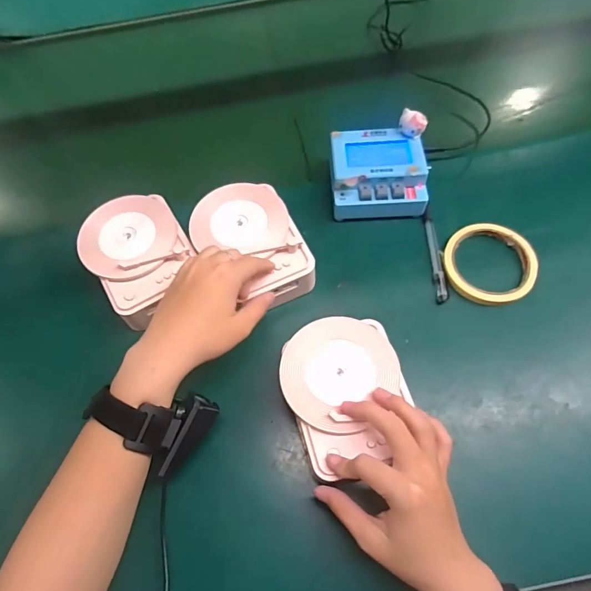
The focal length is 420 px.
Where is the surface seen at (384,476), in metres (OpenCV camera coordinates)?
(0.063, 0.130, 0.291)

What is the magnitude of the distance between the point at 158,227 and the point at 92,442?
22.6 cm

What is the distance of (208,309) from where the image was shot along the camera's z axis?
329 mm

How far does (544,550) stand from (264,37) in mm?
719

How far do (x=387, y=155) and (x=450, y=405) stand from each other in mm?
279

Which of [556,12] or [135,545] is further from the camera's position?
[556,12]

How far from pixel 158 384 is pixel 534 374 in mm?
345

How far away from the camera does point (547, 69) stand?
0.666m

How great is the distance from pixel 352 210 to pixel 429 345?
17.1 centimetres

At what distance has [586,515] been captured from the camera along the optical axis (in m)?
0.348

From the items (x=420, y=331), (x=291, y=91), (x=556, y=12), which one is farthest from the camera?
(x=556, y=12)

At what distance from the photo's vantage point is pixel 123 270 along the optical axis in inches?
16.10

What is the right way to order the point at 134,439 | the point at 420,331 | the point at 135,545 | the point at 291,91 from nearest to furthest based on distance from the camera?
the point at 134,439, the point at 135,545, the point at 420,331, the point at 291,91

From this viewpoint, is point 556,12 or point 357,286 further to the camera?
point 556,12

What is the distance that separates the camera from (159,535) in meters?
0.333

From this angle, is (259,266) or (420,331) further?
(420,331)

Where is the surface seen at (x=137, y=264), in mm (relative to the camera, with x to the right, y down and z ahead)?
(-158, -30, 411)

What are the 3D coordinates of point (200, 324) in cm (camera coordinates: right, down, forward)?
(-7.6, 2.3, 32.4)

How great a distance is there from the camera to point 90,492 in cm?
28.5

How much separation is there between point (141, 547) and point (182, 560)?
3.5 cm

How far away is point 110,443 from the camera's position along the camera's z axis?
299 millimetres

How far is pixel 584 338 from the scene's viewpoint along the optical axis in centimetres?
42.0

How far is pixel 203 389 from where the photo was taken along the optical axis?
1.243ft
